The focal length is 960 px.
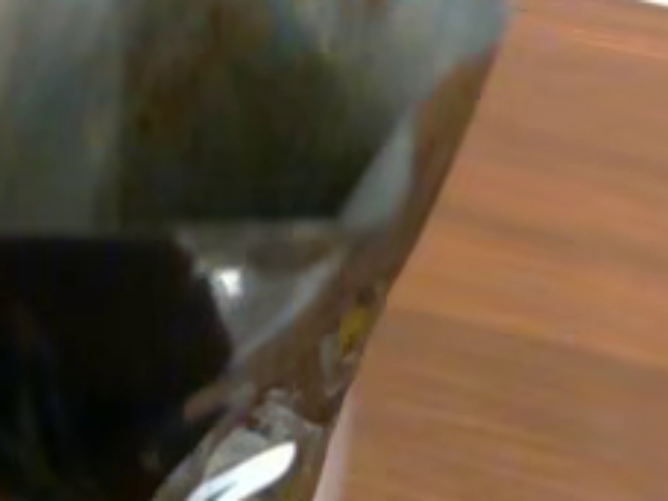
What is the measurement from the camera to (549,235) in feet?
1.156

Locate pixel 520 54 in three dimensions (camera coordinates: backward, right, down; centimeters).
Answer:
(-37.9, 6.9, -7.4)

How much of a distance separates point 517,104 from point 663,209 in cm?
6.5

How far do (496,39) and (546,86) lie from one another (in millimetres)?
26

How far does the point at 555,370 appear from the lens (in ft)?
1.095

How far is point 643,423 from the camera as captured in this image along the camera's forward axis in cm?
33.1

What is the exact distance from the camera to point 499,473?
12.52 inches

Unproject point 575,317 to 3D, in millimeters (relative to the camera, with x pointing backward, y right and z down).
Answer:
(-342, 82, 24)

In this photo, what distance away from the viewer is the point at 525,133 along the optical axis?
0.366 metres

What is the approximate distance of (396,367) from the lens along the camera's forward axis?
1.072 feet

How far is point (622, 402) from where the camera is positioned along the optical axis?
0.333 meters

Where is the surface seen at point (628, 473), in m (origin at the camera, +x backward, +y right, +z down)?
(-0.324, 0.095, 0.074)

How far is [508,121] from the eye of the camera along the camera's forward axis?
0.368 m

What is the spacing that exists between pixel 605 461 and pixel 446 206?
0.102 meters

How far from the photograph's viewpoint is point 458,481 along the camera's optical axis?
315 millimetres
